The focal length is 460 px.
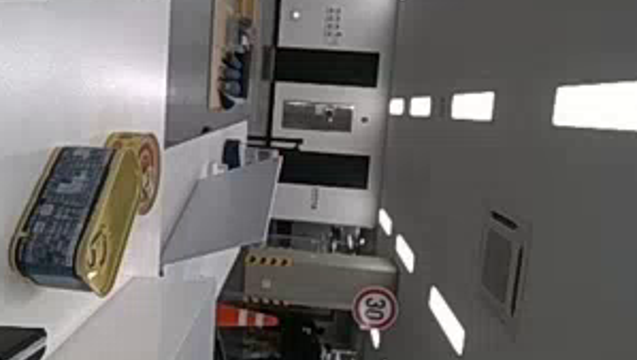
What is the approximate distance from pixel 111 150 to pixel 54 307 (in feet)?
0.390

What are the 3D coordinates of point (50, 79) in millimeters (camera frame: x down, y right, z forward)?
(-64, -170, 273)

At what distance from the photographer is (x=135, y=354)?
0.322 m

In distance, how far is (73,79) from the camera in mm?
304

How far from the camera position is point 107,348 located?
0.326 metres

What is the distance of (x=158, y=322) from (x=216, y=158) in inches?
40.18

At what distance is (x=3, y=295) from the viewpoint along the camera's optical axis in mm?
246

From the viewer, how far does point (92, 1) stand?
320 millimetres

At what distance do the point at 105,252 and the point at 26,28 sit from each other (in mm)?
142

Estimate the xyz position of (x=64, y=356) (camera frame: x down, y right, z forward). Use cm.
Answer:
(12.4, -17.6, 30.7)

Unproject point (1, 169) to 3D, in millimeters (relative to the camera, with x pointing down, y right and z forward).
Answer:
(-6, -173, 233)

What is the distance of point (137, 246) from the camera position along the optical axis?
0.450m

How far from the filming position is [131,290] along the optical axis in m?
0.424

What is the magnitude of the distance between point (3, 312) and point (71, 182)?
84 millimetres

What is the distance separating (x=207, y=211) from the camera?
0.993 m

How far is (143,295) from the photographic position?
1.367 ft
